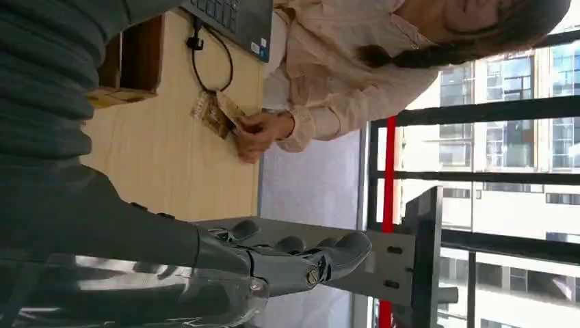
I need the actual distance from the surface at (185, 143) to the surface at (306, 174), not the on-screen one. Give it in meters. No need to be exact. Reply in plain English. -> Best guess: 1.8 m.
Now determine: the surface at (185, 143) or the surface at (392, 20), which is farther from the camera? Reply in plain English. -> Farther: the surface at (392, 20)
What's the depth to the surface at (362, 216) (meters)? No need to be exact. Reply in plain English. -> Roughly 3.3 m.
depth of the surface at (306, 174)
Give it in meters. No need to be exact. Reply in plain English. -> Somewhere near 2.2 m.
